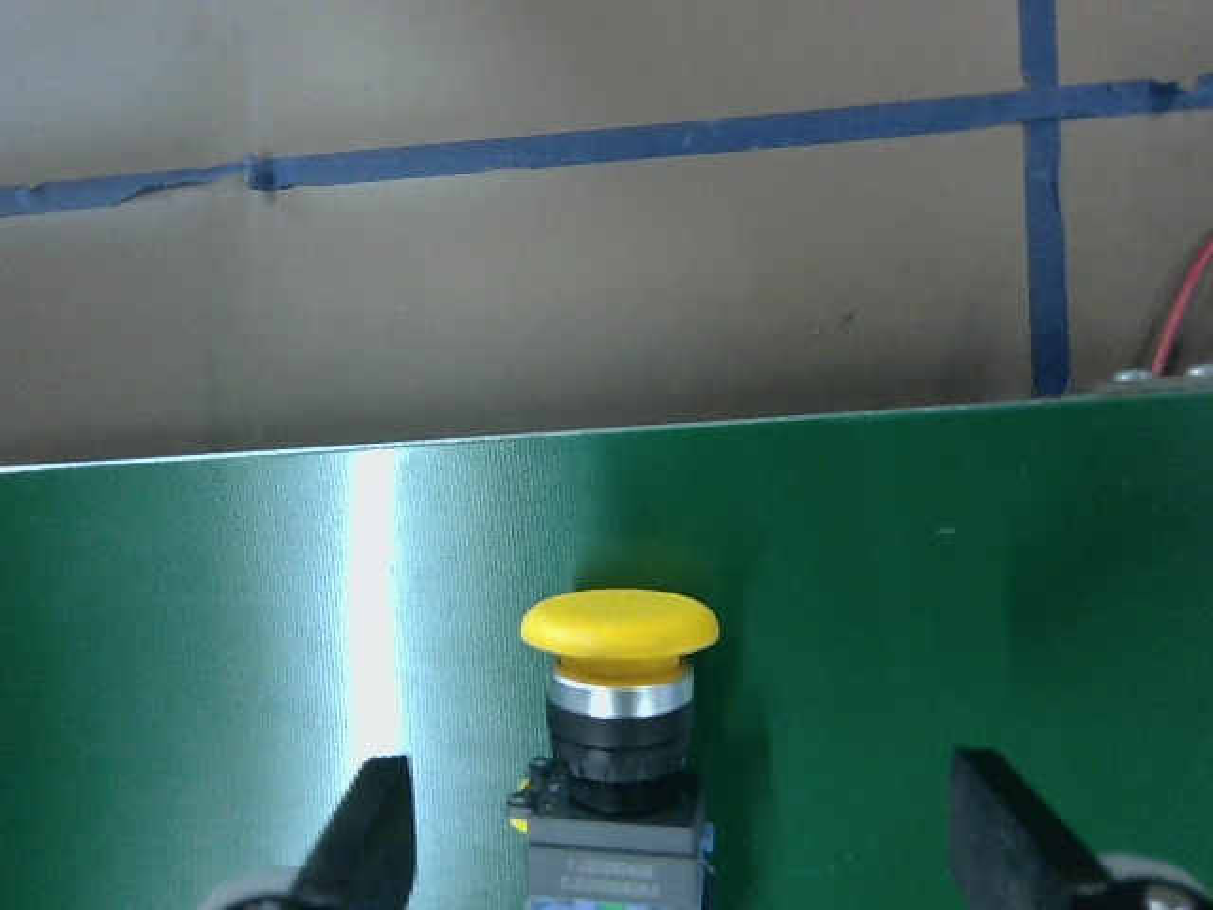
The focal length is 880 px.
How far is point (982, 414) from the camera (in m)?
0.183
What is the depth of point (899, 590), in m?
0.188
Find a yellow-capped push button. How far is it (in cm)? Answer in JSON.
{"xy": [613, 636], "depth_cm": 17.8}
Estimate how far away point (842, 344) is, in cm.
25.7
